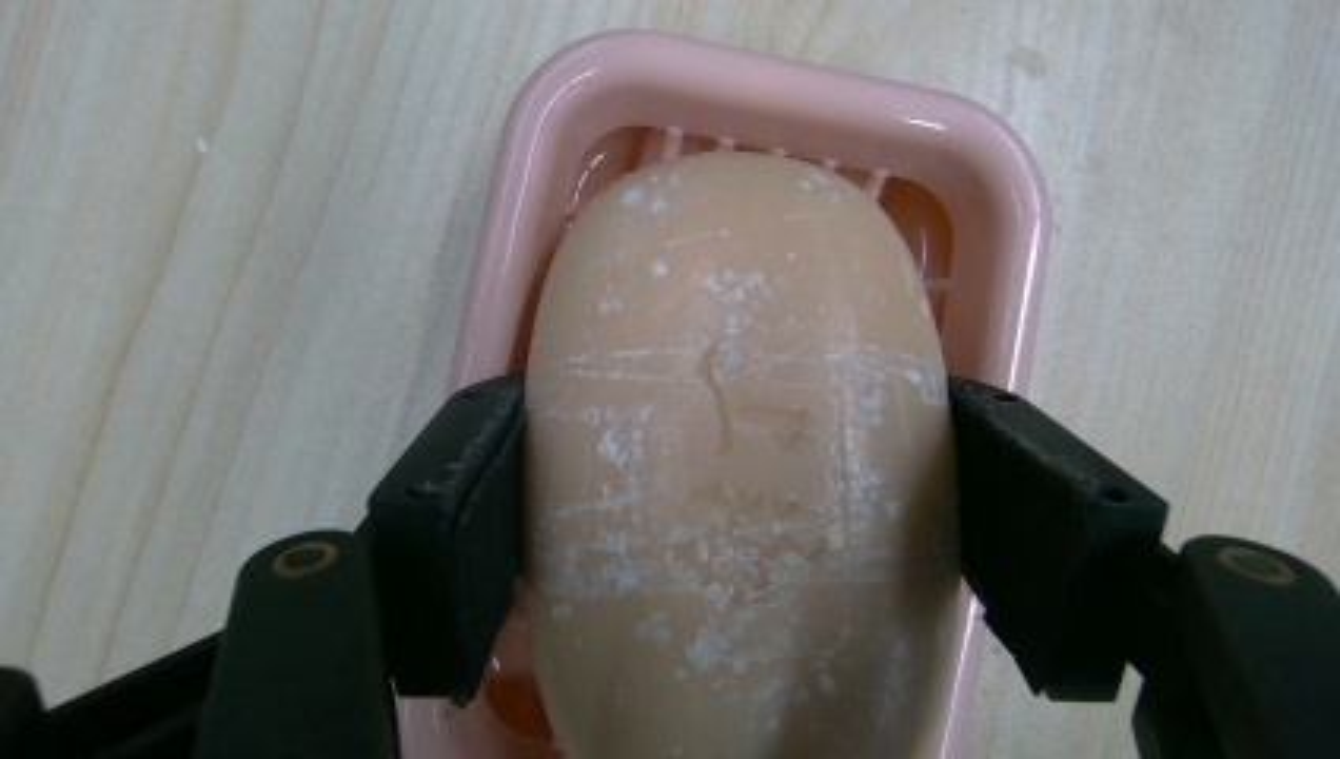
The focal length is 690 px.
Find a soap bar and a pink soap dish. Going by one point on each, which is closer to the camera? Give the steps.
Soap bar: pixel (741, 555), depth ≈ 7.2 cm
Pink soap dish: pixel (639, 99), depth ≈ 10.8 cm
Depths: 7.2 < 10.8
Closer to the camera: soap bar
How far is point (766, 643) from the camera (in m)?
0.071
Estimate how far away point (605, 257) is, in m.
0.083
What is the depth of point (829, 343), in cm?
7.7
